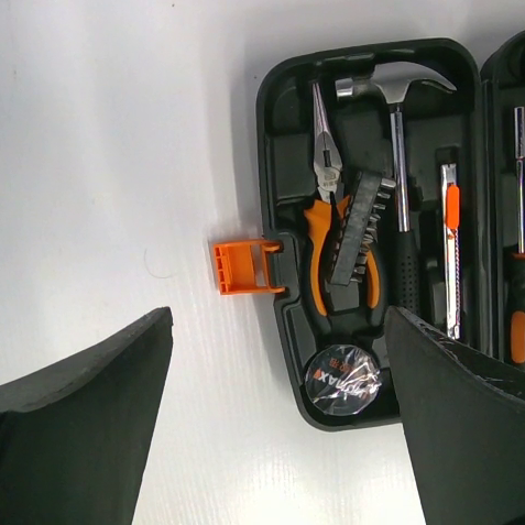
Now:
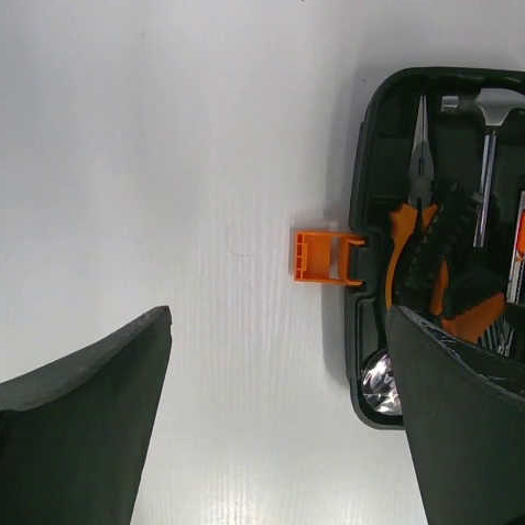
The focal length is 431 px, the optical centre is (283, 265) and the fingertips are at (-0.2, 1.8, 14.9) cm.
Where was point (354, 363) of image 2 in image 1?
[293, 369]
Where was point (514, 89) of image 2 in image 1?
[410, 60]
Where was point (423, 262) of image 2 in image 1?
[347, 257]
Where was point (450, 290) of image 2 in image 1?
[381, 281]
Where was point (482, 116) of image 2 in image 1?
[381, 94]
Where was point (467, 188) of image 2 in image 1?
[379, 173]
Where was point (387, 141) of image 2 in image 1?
[284, 138]
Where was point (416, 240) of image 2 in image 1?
[334, 236]
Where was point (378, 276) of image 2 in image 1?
[300, 280]
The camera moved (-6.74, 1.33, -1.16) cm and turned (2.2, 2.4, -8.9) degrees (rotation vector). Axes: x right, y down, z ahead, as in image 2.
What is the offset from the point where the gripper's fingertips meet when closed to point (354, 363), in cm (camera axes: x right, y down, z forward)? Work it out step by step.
In image 1: (293, 369)
Lens distortion: small
Without the rotation = (293, 369) rotated by (-2.2, -2.4, 8.9) degrees = (257, 386)
Shift in x = 257 - 354 = -97 px
Pixels from centre = 257 - 283 = -26 px
Depth = (focal length * move right - pixels from centre * move ahead) / shift = (431 * (-6.74) - (-26) * (-1.16)) / (-97) = (-2904.94 - 30.16) / (-97) = -2935.1 / (-97) = 30.3 cm
Right of the camera = (x - centre x) * depth / focal length = (354 - 283) * 30.3 / 431 = 5.0 cm
Down from the camera = (y - centre y) * depth / focal length = (363 - 265) * 30.3 / 431 = 6.9 cm
Offset = (right, down, depth) - fingertips = (5.0, 6.9, 30.3) - (-0.2, 1.8, 14.9) = (5.2, 5.1, 15.4) cm
If I closed now, would that point be between the fingertips? no
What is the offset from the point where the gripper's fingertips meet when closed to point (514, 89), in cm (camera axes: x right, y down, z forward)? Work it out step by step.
In image 1: (410, 60)
Lens distortion: small
Without the rotation = (410, 60) rotated by (-2.2, -2.4, 8.9) degrees = (417, 102)
Shift in x = 417 - 514 = -97 px
Pixels from centre = 417 - 283 = 134 px
Depth = (focal length * move right - pixels from centre * move ahead) / shift = (431 * (-6.74) - 134 * (-1.16)) / (-97) = (-2904.94 - (-155.44)) / (-97) = -2749.5 / (-97) = 28.3 cm
Right of the camera ~ 15.4 cm
Down from the camera ~ -11.6 cm
Offset = (right, down, depth) - fingertips = (15.4, -11.6, 28.3) - (-0.2, 1.8, 14.9) = (15.6, -13.4, 13.4) cm
If I closed now, would that point be between the fingertips? no
